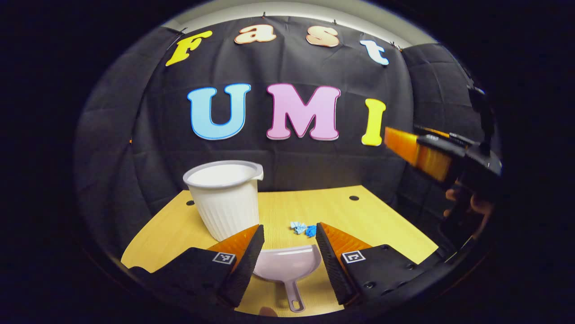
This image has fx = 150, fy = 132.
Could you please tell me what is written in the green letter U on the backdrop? The letter U is blue, not green, and nothing is written in it.
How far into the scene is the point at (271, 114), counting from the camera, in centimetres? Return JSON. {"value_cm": 60.4}
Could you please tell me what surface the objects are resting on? A light wooden table.
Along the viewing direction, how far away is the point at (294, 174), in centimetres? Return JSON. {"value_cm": 69.6}
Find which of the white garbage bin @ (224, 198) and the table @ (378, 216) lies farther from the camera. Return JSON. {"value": "table"}
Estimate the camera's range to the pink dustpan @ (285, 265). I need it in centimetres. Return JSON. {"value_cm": 28.6}
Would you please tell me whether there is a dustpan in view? Yes, there is a dustpan between the gripper's fingers.
